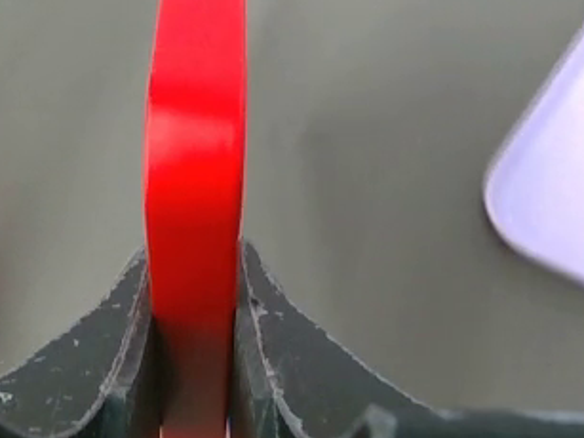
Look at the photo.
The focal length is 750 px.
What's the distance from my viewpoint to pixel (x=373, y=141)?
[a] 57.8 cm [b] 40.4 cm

b

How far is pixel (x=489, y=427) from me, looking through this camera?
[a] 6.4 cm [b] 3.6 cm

b

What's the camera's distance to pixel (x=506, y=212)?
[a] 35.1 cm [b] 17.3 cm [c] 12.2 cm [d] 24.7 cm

a

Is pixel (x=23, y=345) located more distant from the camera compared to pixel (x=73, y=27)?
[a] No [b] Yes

a

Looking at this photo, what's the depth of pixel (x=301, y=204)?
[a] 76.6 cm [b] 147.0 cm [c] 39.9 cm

c

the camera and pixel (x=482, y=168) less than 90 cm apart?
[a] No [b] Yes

b

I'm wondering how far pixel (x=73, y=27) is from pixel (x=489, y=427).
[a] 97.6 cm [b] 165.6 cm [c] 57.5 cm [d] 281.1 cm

c

